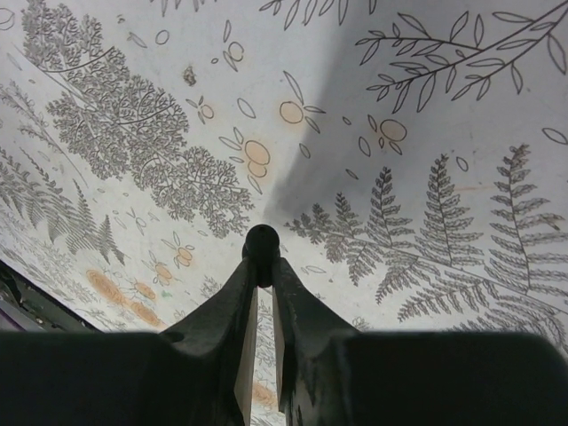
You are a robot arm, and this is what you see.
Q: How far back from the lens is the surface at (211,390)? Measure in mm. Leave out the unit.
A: 52
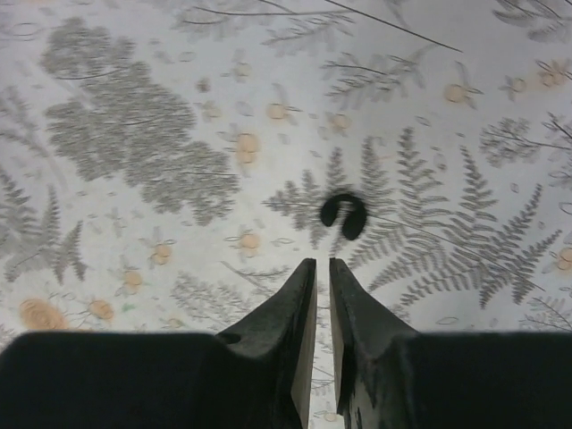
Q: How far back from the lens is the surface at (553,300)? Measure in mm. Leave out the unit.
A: 201
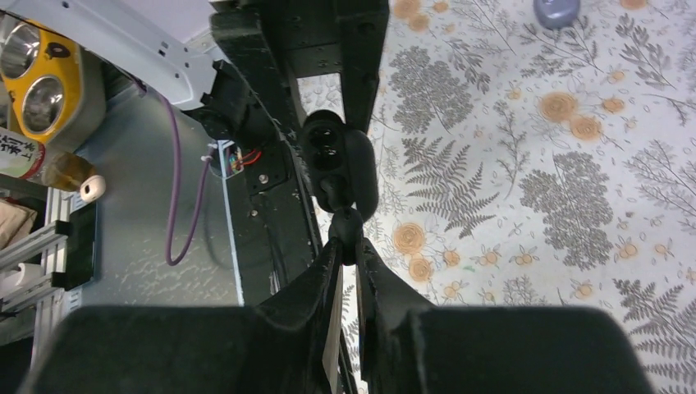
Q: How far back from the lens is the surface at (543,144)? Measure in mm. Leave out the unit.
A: 416
